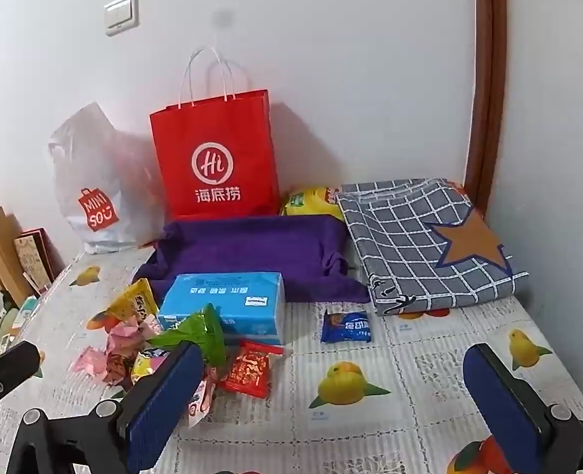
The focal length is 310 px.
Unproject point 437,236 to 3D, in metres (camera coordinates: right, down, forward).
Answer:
(0.257, -0.003, 0.506)

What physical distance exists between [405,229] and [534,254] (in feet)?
0.90

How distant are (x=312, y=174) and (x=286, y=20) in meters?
0.35

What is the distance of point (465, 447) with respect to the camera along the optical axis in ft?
0.69

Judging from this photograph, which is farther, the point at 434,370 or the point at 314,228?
the point at 314,228

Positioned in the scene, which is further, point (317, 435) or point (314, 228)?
point (314, 228)

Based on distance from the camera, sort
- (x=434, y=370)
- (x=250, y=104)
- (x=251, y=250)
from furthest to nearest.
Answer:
(x=251, y=250), (x=250, y=104), (x=434, y=370)

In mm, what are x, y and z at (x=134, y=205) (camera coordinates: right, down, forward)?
(-326, -67, 580)

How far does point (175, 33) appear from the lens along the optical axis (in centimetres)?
52.0

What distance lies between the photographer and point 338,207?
2.021 feet

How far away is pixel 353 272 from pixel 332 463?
30.4cm

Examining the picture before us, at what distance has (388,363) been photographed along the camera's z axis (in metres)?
0.33

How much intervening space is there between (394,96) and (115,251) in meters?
0.70

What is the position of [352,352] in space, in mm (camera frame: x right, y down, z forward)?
(70, 138, 347)

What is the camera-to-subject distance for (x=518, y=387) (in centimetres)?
6.3

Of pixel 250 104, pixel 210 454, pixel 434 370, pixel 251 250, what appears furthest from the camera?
pixel 251 250

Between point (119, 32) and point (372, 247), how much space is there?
71.3 cm

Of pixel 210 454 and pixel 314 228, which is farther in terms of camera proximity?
pixel 314 228

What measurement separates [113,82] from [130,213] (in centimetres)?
31.9

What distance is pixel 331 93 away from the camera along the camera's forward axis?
0.59 m

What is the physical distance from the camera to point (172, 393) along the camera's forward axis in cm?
8.3

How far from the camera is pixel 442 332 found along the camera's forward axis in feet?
1.15

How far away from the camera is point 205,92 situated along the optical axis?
0.59 metres
